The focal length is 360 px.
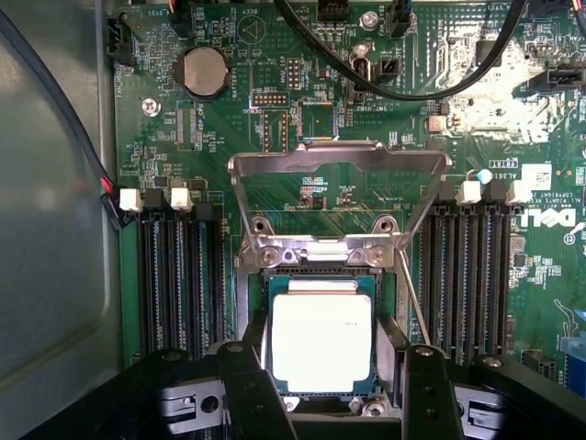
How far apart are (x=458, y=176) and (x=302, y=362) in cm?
10.5

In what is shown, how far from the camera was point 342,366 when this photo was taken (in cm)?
15.3

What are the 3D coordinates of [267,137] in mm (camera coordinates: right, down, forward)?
(-11, -36, 159)

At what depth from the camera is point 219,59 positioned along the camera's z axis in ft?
0.502

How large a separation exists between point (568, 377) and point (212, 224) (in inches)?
6.94

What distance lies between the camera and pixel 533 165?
0.521 feet

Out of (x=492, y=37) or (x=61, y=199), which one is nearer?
(x=61, y=199)

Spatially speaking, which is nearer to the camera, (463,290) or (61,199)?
(61,199)

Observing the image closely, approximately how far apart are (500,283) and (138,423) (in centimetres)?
15.0

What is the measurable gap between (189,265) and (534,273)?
0.155 meters

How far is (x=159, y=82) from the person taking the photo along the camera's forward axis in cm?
15.8

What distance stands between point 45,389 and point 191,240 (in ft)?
0.240

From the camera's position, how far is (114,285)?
0.523 feet

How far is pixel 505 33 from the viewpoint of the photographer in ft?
0.471

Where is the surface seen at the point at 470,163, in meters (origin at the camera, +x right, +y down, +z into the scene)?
(0.078, -0.025, 0.159)

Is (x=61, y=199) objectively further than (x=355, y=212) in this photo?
No

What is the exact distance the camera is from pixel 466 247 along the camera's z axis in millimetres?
158

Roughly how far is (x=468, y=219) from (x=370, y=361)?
2.96 inches

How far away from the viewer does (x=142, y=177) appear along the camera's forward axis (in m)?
0.161

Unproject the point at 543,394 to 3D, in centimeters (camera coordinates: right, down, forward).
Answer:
(5.7, 4.0, 8.2)

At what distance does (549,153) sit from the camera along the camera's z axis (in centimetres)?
15.8
